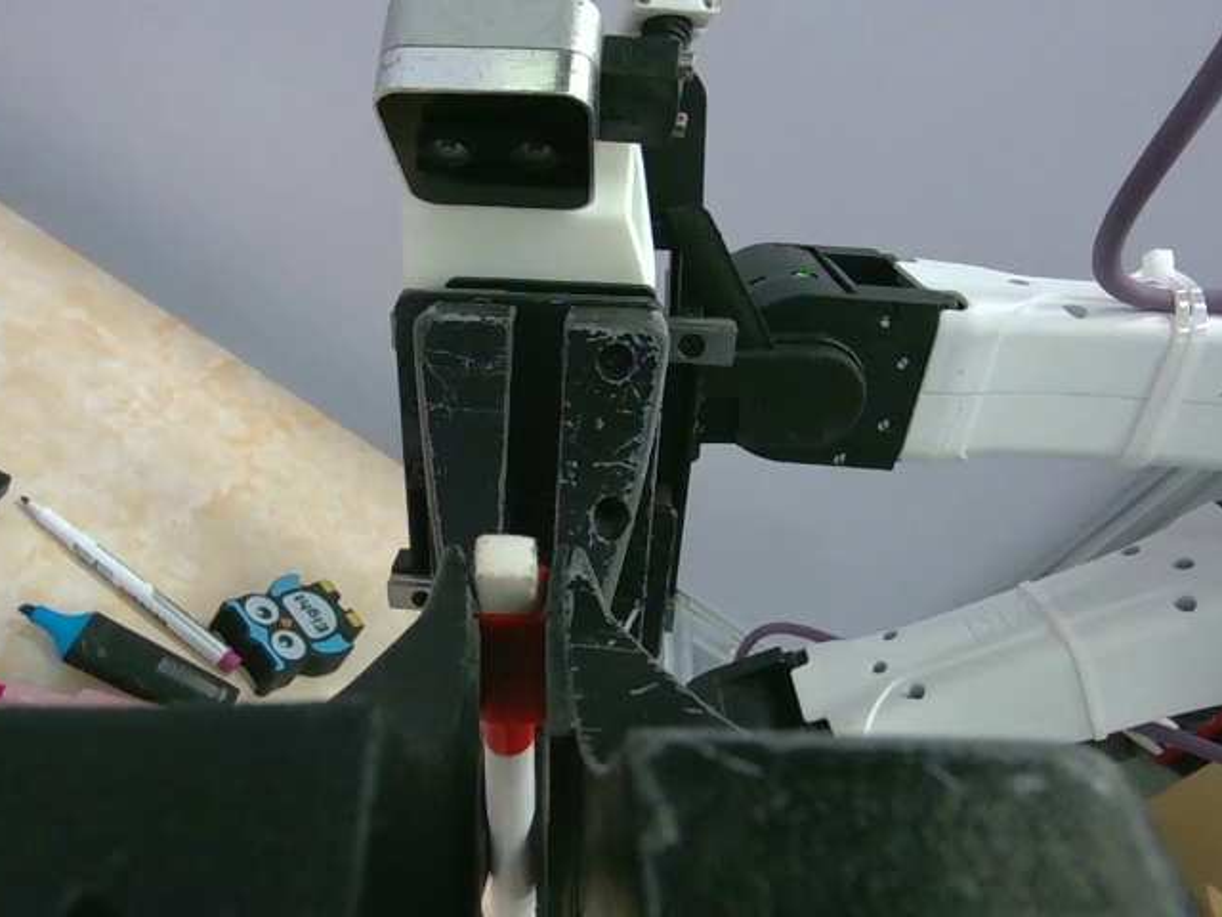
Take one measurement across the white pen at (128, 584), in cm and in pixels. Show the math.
Physical size ≈ 13.5 cm
Edge pixels: (19, 501), (236, 667)
Size in pixels = √((236 − 19)² + (667 − 501)²) = 273 px
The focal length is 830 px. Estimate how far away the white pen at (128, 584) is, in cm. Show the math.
Distance = focal length × physical size ÷ size in pixels = 830 × 13.5 ÷ 273 = 41.0 cm
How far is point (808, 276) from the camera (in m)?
0.269
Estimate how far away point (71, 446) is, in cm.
45.0
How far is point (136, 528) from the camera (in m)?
0.433
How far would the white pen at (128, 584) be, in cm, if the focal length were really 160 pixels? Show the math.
Distance = focal length × physical size ÷ size in pixels = 160 × 13.5 ÷ 273 = 7.9 cm
